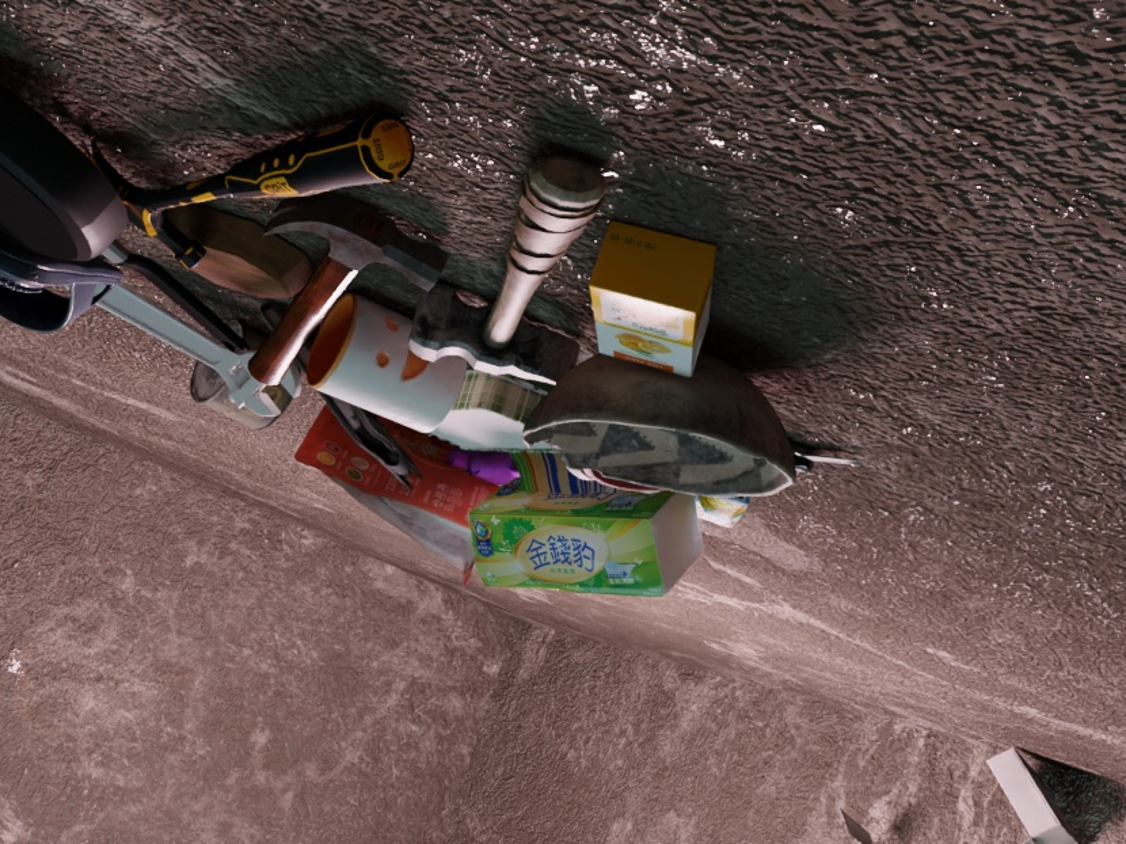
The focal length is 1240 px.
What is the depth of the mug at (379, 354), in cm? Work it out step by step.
Edge pixels: (316, 335), (458, 396)
Actual span: about 12.4 cm
Apparent span = sqrt((458 - 316)^2 + (396 - 335)^2) = 155 px
Depth = focal length * actual span / apparent span = 1240 * 12.4 / 155 = 99.2 cm
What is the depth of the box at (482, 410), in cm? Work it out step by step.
Edge pixels: (432, 434), (545, 391)
Actual span: about 10.8 cm
Apparent span = sqrt((545 - 432)^2 + (434 - 391)^2) = 121 px
Depth = focal length * actual span / apparent span = 1240 * 10.8 / 121 = 110.7 cm
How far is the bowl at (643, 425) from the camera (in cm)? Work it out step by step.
Edge pixels: (524, 429), (789, 438)
Actual span: about 17.9 cm
Apparent span = sqrt((789 - 524)^2 + (438 - 429)^2) = 265 px
Depth = focal length * actual span / apparent span = 1240 * 17.9 / 265 = 83.8 cm
